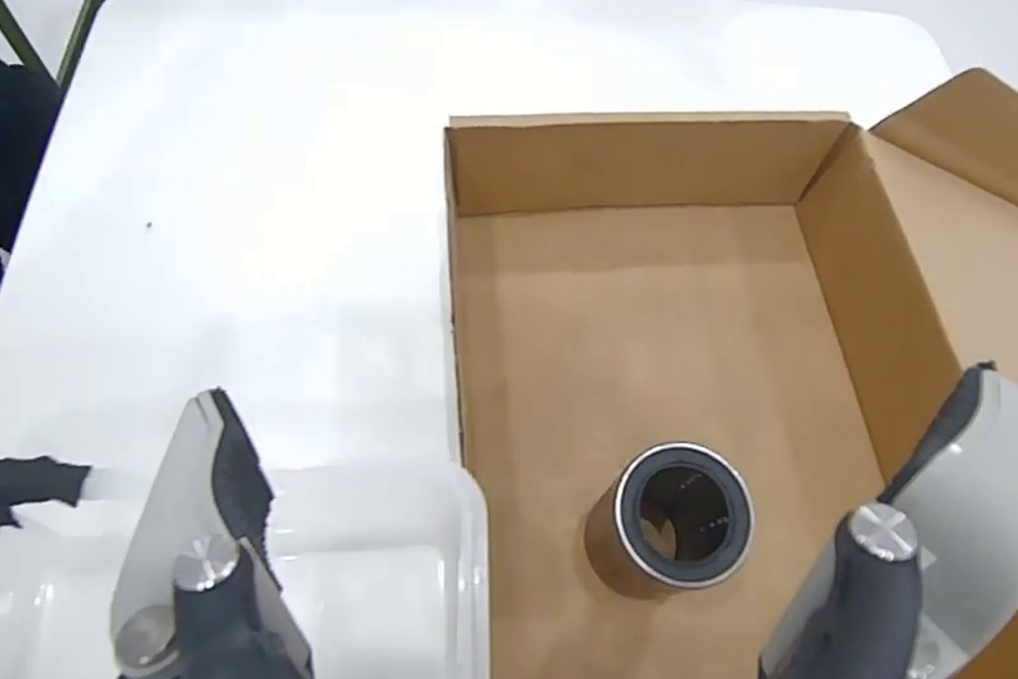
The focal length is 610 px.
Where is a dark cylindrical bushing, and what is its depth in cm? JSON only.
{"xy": [680, 490], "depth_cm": 23.8}
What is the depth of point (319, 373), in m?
0.30
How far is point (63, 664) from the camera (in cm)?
23.2
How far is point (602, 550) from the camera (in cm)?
23.8
